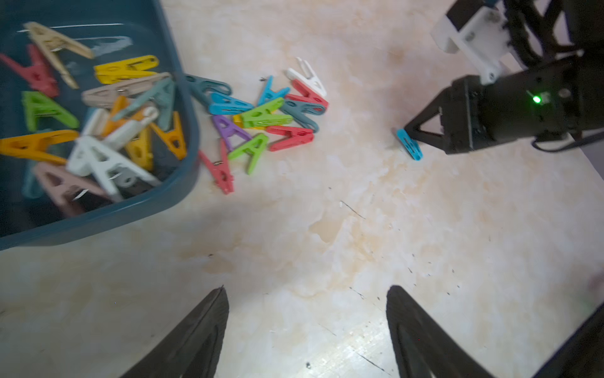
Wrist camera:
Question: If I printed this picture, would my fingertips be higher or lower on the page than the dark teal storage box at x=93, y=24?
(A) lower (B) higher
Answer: A

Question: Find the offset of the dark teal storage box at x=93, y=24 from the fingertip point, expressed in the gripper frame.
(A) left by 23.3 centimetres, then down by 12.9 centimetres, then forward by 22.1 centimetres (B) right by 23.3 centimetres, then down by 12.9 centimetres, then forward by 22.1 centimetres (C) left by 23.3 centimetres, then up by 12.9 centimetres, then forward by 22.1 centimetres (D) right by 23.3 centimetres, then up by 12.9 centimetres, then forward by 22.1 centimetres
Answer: C

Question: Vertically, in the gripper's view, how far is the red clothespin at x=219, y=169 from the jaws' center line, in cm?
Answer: Up by 0.4 centimetres.

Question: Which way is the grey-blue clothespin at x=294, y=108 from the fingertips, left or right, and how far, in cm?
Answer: Left by 1.0 centimetres.

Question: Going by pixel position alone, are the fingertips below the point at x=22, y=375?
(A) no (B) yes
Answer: A

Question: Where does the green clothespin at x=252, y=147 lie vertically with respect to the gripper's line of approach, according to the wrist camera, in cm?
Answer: Up by 1.6 centimetres.

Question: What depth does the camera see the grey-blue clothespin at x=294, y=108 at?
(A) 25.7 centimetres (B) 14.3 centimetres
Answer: A

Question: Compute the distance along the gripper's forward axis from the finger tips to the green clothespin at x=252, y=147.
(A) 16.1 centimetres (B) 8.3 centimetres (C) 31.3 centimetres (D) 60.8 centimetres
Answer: A

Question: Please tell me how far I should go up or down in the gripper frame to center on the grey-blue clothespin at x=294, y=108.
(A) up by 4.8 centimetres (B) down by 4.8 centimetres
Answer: A

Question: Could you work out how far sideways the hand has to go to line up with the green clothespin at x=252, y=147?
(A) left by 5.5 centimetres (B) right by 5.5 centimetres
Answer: A

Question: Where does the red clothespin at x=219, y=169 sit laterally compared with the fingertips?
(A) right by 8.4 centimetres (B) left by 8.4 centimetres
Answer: B

